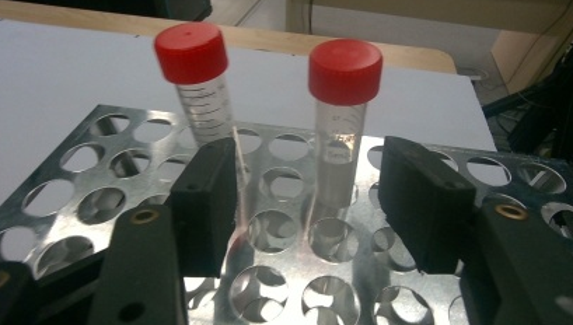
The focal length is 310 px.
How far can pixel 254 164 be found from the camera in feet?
0.46

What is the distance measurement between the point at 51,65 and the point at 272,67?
0.801 feet

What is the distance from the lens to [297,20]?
148.1 cm

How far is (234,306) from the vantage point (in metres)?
0.10

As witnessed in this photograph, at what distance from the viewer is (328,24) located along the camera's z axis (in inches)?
77.98

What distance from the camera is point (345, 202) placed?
0.403 ft

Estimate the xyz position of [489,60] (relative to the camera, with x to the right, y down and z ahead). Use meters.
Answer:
(1.166, -0.584, 1.734)

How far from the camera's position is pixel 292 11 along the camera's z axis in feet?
4.82

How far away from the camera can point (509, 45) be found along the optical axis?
1.54m

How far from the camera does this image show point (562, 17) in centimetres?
114.8

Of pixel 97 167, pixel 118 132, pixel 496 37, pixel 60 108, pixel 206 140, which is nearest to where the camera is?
pixel 206 140

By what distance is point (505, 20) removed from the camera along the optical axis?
1.21 metres

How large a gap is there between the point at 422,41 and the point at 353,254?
2.08m

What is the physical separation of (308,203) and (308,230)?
0.01 meters

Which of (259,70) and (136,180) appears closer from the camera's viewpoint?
(136,180)

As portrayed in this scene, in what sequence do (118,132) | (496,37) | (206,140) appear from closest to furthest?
(206,140)
(118,132)
(496,37)

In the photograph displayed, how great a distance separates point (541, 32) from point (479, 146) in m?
1.37

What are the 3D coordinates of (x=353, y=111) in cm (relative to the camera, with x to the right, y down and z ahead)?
(2.0, -1.5, 9.0)

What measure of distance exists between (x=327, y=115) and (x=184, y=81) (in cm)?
4.4

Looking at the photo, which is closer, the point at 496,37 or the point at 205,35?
the point at 205,35

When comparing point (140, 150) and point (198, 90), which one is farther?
point (140, 150)

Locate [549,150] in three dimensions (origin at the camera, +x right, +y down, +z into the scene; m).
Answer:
(1.050, -0.048, 1.203)

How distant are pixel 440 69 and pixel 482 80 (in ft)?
4.92
